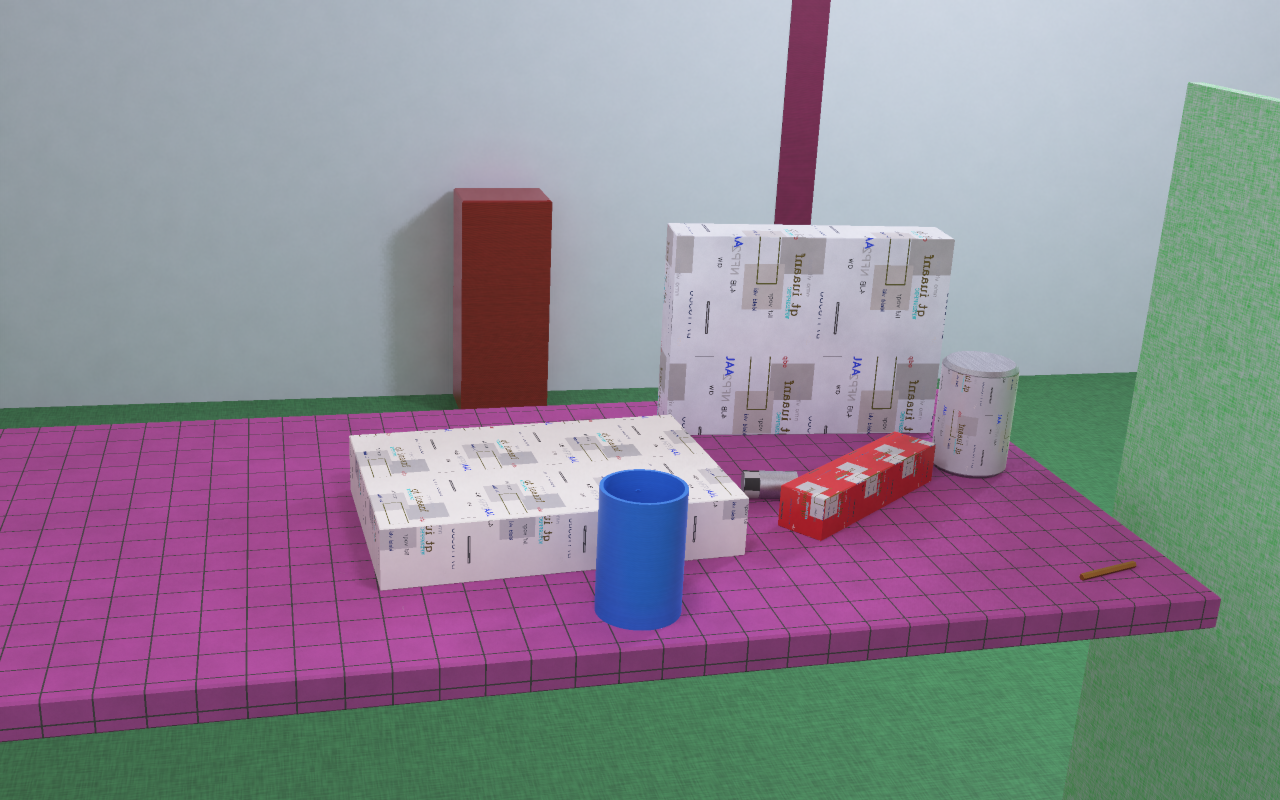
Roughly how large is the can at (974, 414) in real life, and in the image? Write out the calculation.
Physical span ≈ 12.4 cm
Edges: (965, 477), (983, 352)
Span in pixels = sqrt((983 - 965)^2 + (477 - 352)^2) = 126 px
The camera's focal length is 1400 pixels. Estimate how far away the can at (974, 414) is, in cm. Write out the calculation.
Distance = focal length * physical span / span in pixels = 1400 * 12.4 / 126 = 137.8 cm
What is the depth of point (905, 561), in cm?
118.9
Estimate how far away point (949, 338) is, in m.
4.007
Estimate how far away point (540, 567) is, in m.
1.129
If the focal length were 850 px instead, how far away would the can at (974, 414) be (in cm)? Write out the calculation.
Distance = focal length * physical span / span in pixels = 850 * 12.4 / 126 = 83.7 cm
